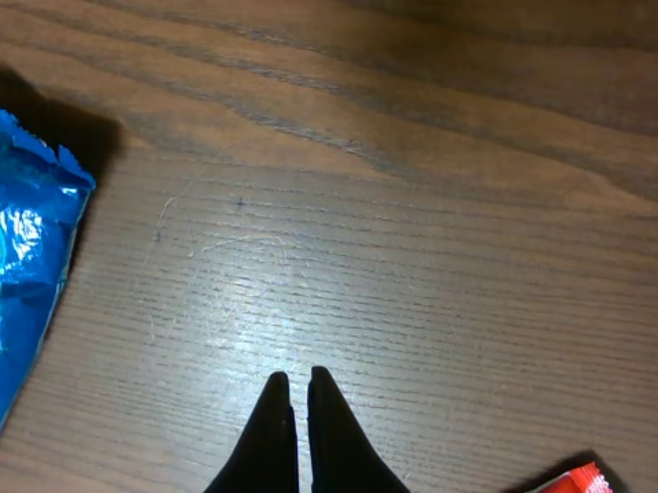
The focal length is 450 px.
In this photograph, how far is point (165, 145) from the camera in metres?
0.170

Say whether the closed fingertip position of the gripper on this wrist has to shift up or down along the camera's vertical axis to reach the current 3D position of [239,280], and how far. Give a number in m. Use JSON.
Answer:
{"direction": "up", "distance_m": 0.020}

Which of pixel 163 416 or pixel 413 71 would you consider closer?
pixel 413 71

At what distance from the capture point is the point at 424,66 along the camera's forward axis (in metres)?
0.158

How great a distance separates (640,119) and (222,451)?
21.7cm

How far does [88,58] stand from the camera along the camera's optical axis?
0.530 ft

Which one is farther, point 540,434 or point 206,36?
point 540,434

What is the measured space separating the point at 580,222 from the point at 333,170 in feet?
0.301

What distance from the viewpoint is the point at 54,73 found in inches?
6.45

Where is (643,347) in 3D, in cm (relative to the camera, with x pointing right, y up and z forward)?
(12.1, -3.9, 18.2)

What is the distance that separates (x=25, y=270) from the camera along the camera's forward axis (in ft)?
0.536

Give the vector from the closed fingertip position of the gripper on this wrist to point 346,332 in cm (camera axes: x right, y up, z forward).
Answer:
(1.6, -0.1, 9.3)

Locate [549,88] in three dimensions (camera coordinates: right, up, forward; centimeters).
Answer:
(7.4, 5.4, 15.8)

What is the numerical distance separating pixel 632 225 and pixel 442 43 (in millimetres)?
95

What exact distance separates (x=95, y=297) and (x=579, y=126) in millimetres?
204

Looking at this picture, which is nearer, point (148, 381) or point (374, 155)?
point (374, 155)

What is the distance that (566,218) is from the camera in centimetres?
17.0

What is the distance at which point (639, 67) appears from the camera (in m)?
0.155

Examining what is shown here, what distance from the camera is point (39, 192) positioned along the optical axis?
6.04 inches

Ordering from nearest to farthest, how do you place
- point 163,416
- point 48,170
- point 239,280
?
point 48,170
point 239,280
point 163,416

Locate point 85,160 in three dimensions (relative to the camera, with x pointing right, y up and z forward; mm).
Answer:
(-100, 35, 173)

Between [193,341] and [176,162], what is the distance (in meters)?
0.079

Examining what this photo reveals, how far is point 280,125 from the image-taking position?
0.165m

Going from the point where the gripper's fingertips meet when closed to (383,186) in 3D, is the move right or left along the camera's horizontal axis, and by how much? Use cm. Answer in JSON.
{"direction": "right", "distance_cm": 2.9}

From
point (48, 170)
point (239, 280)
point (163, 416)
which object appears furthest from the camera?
point (163, 416)

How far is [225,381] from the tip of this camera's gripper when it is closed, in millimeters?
114

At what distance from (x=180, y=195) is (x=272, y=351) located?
0.077 metres
